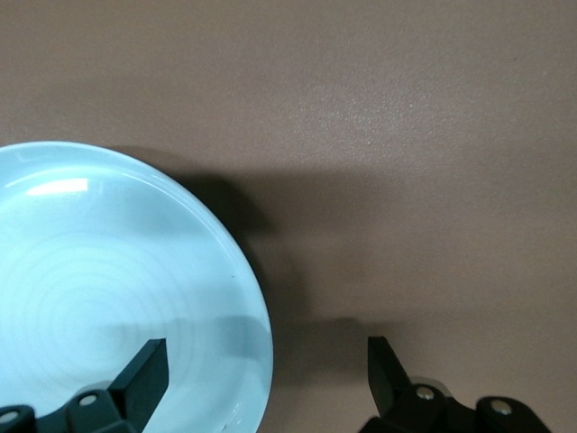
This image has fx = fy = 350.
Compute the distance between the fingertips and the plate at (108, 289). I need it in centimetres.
8.4 centimeters from the fingertips.
